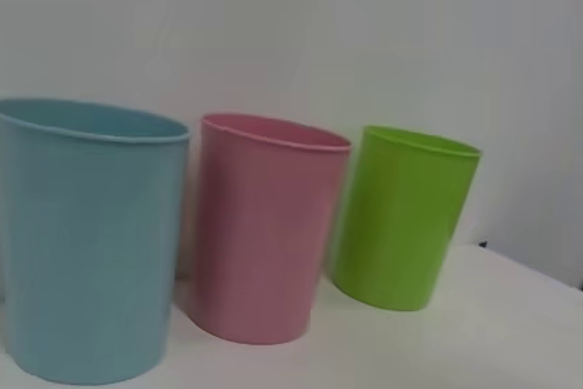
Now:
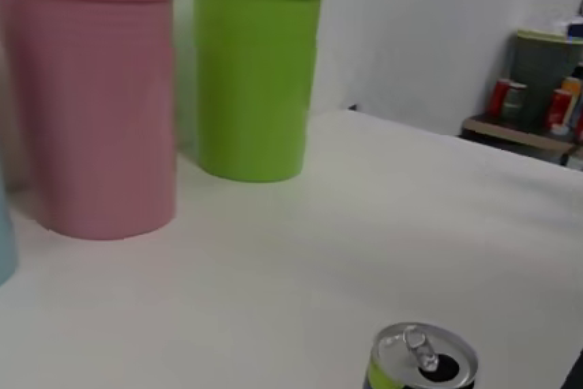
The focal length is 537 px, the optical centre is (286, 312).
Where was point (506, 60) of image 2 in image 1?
out of view
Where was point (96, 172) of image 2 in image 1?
[251, 285]
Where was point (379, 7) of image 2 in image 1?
[527, 157]
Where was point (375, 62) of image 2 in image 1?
[514, 204]
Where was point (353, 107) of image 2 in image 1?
[483, 244]
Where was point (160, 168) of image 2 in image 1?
[306, 289]
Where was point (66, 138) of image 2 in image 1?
[233, 252]
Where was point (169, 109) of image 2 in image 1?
[326, 239]
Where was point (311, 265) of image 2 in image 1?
out of view
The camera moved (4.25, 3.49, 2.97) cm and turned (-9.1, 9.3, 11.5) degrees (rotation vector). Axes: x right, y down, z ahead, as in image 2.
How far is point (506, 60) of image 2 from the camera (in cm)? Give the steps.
Match in image 1: out of view, so can't triangulate
Depth by eye ≈ 158.3 cm
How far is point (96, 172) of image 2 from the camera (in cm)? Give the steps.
Match in image 1: (251, 285)
Lens distortion: small
Without the rotation = (251, 285) rotated by (9.1, -9.3, -11.5) degrees = (147, 214)
Disparity in x = 147 − 96 = 51 px
Pixels from centre = 147 − 286 = -139 px
Depth = (focal length × move right − pixels from centre × move ahead) / disparity = (537 × 4.25 − (-139) × 2.97) / 51 = (2282.25 − (-412.83)) / 51 = 2695.08 / 51 = 52.8 cm
